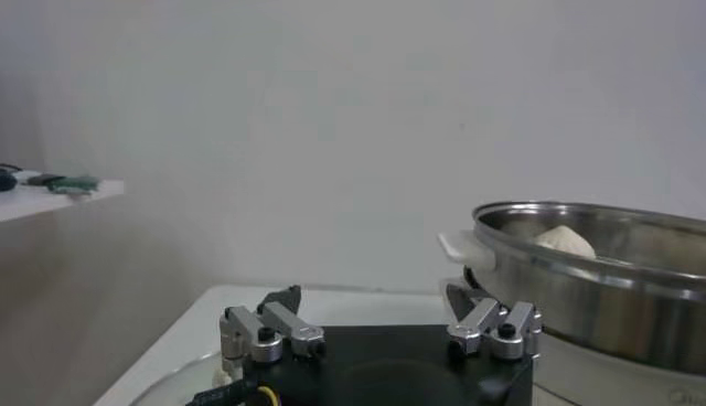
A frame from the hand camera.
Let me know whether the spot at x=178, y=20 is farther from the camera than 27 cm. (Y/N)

Y

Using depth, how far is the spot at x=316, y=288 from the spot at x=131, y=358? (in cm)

43.5

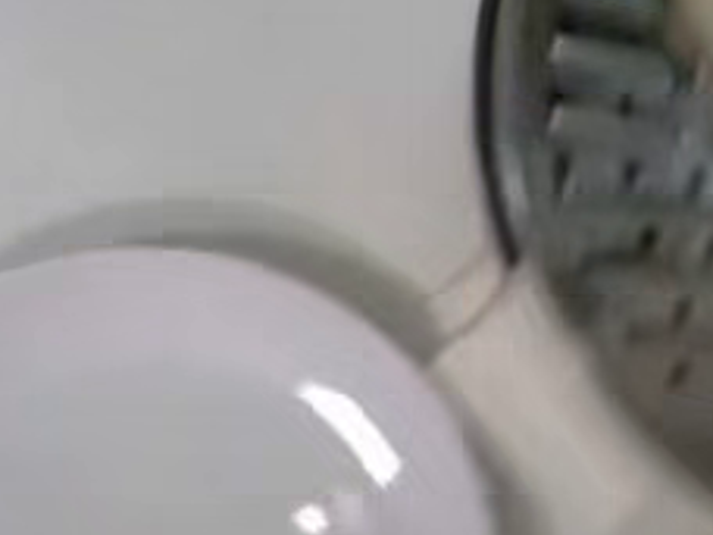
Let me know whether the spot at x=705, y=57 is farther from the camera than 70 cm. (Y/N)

N

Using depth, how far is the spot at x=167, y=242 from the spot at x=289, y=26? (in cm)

11.3

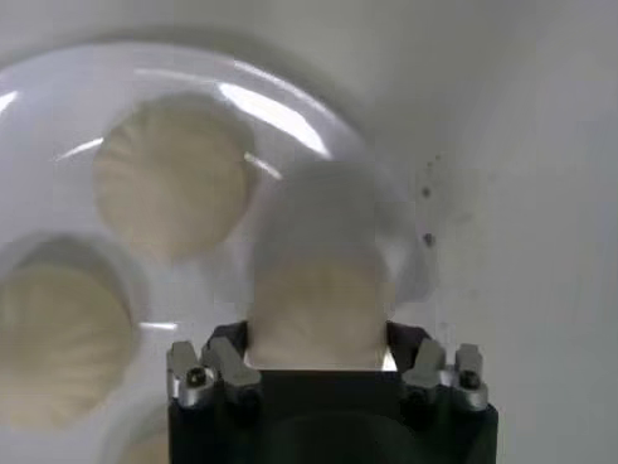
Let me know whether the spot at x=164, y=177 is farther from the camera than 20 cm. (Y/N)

Y

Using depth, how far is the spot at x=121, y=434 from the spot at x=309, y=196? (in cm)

19.1

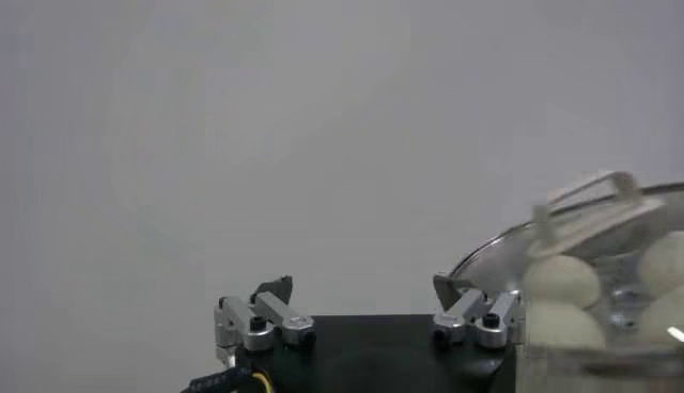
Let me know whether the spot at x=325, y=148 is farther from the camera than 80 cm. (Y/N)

N

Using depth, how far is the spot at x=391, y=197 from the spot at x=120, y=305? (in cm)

47.6

